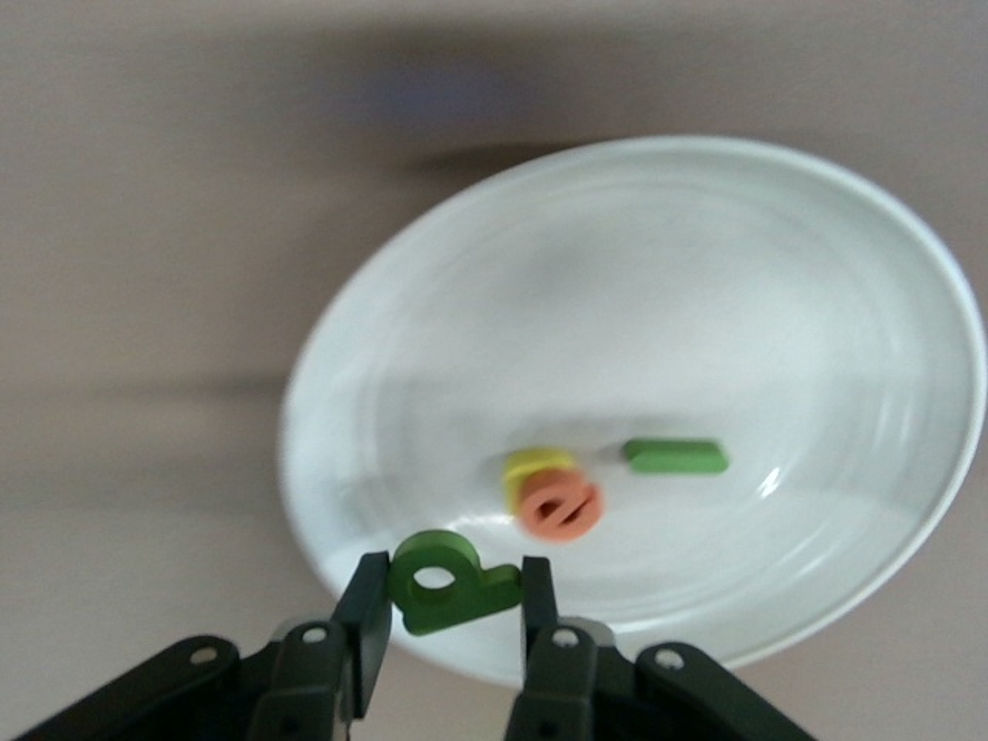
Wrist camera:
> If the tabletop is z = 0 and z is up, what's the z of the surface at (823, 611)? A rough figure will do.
Measured up from the tabletop, the surface at (823, 611) is at 0.02 m.
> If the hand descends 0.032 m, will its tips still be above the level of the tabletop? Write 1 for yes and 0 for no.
1
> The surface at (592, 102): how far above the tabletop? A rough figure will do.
Measured up from the tabletop, the surface at (592, 102) is at 0.00 m.
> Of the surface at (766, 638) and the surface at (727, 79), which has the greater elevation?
The one that's higher is the surface at (766, 638).
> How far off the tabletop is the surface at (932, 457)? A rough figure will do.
The surface at (932, 457) is 0.02 m above the tabletop.
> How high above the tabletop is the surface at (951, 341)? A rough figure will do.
Measured up from the tabletop, the surface at (951, 341) is at 0.02 m.
